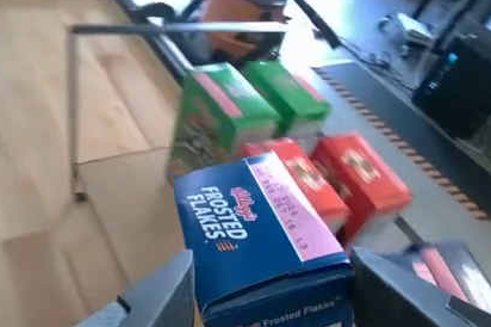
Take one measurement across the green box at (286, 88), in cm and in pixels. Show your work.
Physical size ≈ 7.2 cm
Edge pixels: (272, 62), (310, 133)
Size in the image = √((310 − 272)² + (133 − 62)²) = 81 px
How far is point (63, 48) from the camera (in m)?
0.553
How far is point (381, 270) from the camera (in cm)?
8.8
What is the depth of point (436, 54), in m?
3.281
